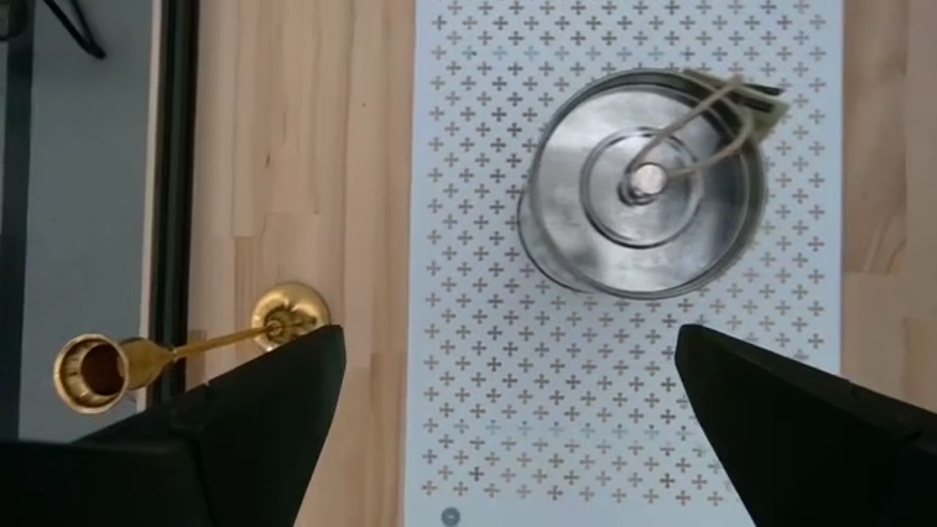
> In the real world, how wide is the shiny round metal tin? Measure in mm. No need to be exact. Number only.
76
